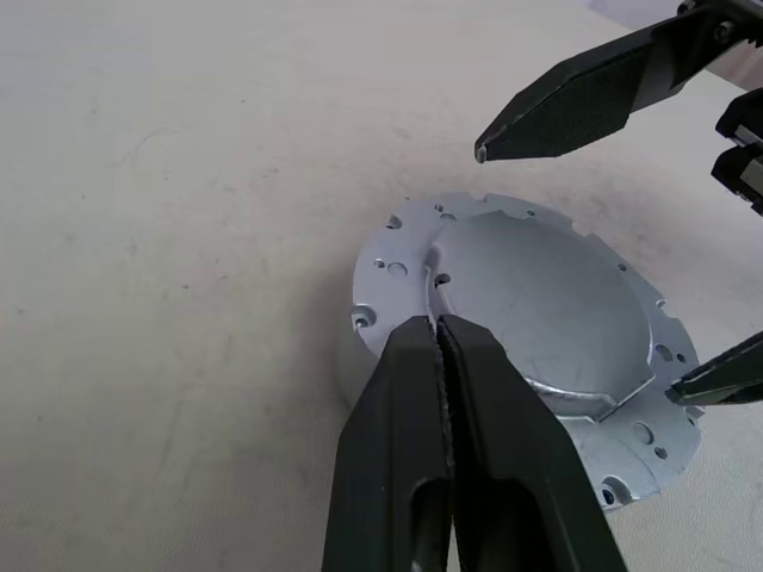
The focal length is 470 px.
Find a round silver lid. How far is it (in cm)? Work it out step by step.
Position in the image: (543, 304)
Edge pixels: (380, 228), (700, 438)
Size in pixels = sqrt((700 - 380)^2 + (438 - 228)^2) = 383 px
Physical size: about 9.4 cm
Distance from the camera = focal length * physical size / size in pixels = 470 * 9.4 / 383 = 11.5 cm
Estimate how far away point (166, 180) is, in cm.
15.4
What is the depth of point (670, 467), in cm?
9.8
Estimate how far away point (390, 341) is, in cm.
8.3
